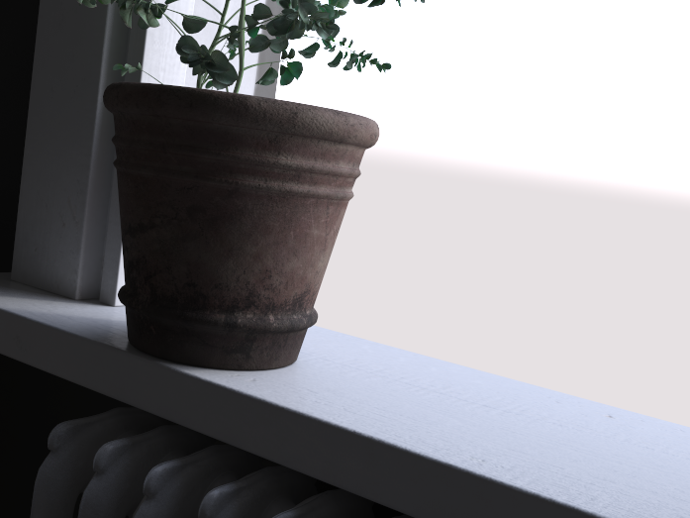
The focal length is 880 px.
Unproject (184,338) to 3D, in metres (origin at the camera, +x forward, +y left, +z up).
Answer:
(1.10, 0.20, -0.10)

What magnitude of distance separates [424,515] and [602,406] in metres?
0.43

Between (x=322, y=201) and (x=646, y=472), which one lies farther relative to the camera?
(x=322, y=201)

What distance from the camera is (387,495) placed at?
3.00 ft

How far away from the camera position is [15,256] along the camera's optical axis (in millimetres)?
1514

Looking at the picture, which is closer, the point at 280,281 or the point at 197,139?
the point at 197,139

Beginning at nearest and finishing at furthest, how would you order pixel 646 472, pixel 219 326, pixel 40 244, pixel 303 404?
pixel 646 472 → pixel 303 404 → pixel 219 326 → pixel 40 244

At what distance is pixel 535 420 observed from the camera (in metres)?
1.09

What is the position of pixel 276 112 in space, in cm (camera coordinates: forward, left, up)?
(102, 8, 17)

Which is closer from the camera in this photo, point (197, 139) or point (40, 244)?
point (197, 139)

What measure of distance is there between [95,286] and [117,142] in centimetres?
42

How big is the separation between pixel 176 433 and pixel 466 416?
14.8 inches

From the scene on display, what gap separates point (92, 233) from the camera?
143cm

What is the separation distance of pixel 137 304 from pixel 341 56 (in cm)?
45

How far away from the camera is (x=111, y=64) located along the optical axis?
1.40 metres

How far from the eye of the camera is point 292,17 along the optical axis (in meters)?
1.01

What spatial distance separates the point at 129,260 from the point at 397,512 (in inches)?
20.4

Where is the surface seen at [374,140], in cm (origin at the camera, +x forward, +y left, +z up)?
(115, -4, 16)

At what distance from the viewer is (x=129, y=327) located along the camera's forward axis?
117 centimetres

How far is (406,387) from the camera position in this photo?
1165mm

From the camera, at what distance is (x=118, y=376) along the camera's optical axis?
1141 millimetres

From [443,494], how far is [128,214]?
53cm

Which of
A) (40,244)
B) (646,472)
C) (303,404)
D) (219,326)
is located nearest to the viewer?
(646,472)
